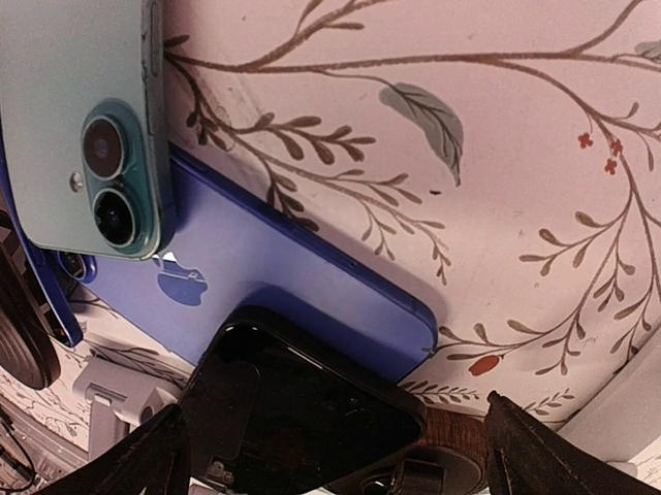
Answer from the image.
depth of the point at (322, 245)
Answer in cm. 8.9
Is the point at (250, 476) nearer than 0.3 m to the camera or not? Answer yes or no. yes
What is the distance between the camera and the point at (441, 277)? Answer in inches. 3.6
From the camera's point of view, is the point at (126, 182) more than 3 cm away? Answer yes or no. yes
